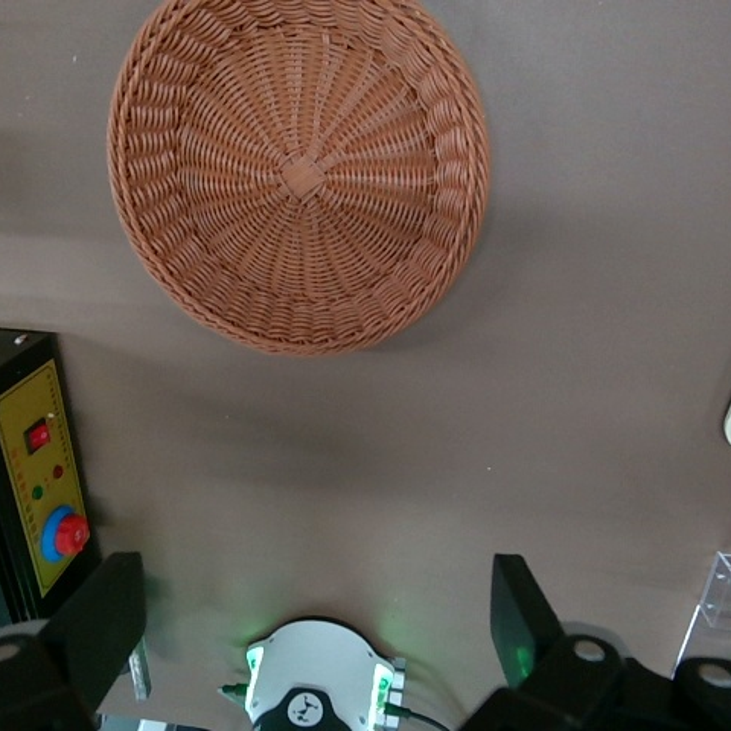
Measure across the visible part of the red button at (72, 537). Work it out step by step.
True span ≈ 4.2 cm
Opposite edges: (72, 513), (72, 555)
Span in the image = 555 - 513 = 42 px
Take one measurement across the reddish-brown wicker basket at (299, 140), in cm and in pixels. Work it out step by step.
True span ≈ 29.1 cm
Opposite edges: (111, 177), (488, 177)
Span in the image = 488 - 111 = 377 px
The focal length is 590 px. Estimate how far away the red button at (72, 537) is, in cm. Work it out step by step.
Depth = focal length · true span / span in the image = 590 · 4.2 / 42 = 59.0 cm
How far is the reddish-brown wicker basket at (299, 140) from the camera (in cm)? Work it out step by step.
Depth = focal length · true span / span in the image = 590 · 29.1 / 377 = 45.5 cm
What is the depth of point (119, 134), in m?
0.45
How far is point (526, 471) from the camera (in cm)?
60.3
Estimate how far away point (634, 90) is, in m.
0.45
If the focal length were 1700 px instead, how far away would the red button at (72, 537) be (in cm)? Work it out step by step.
Depth = focal length · true span / span in the image = 1700 · 4.2 / 42 = 170.0 cm
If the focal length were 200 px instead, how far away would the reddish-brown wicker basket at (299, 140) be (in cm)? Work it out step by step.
Depth = focal length · true span / span in the image = 200 · 29.1 / 377 = 15.4 cm
